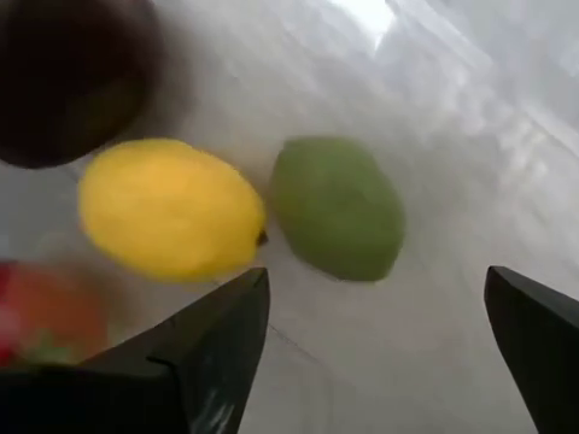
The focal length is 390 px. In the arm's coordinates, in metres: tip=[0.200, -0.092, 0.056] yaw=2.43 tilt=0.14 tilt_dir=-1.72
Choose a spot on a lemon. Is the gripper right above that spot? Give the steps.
Lemon: pixel (171, 207)
Going straight down, the gripper lands at: (378, 228)
Offset right in the picture ~ -0.064 m
Offset up in the picture ~ 0.019 m
Picture right, in the arm's axes = (cos(yaw), sin(yaw)) = (cos(2.43), sin(2.43)) = (-0.757, 0.653)
Picture up, in the arm's axes = (-sin(yaw), cos(yaw)) = (-0.653, -0.757)
Move = offset right * picture right + offset up * picture up = -0.064 * (-0.757, 0.653) + 0.019 * (-0.653, -0.757) = (0.036, -0.056) m
Goal = tip + move = (0.200, -0.092) + (0.036, -0.056) = (0.236, -0.148) m
Distance to move = sqrt(0.036**2 + (-0.056)**2) = 0.067 m
Lined up (within 0.02 m)? 0.067 >= 0.02, so no
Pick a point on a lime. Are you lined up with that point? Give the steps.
Lime: pixel (337, 207)
Going straight down, the gripper lands at: (378, 228)
Offset right in the picture ~ -0.018 m
Offset up in the picture ~ 0.008 m
Picture right, in the arm's axes = (cos(yaw), sin(yaw)) = (cos(2.43), sin(2.43)) = (-0.757, 0.653)
Picture up, in the arm's axes = (-sin(yaw), cos(yaw)) = (-0.653, -0.757)
Move = offset right * picture right + offset up * picture up = -0.018 * (-0.757, 0.653) + 0.008 * (-0.653, -0.757) = (0.008, -0.018) m
Goal = tip + move = (0.200, -0.092) + (0.008, -0.018) = (0.208, -0.110) m
Distance to move = sqrt(0.008**2 + (-0.018)**2) = 0.01970 m
Lined up (within 0.02 m)? 0.01970 < 0.02, so yes
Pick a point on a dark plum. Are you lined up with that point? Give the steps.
Dark plum: pixel (47, 72)
Going straight down, the gripper lands at: (378, 228)
Offset right in the picture ~ -0.095 m
Offset up in the picture ~ 0.058 m
Picture right, in the arm's axes = (cos(yaw), sin(yaw)) = (cos(2.43), sin(2.43)) = (-0.757, 0.653)
Picture up, in the arm's axes = (-sin(yaw), cos(yaw)) = (-0.653, -0.757)
Move = offset right * picture right + offset up * picture up = -0.095 * (-0.757, 0.653) + 0.058 * (-0.653, -0.757) = (0.034, -0.106) m
Goal = tip + move = (0.200, -0.092) + (0.034, -0.106) = (0.234, -0.198) m
Distance to move = sqrt(0.034**2 + (-0.106)**2) = 0.111 m
Lined up (within 0.02 m)? 0.111 >= 0.02, so no
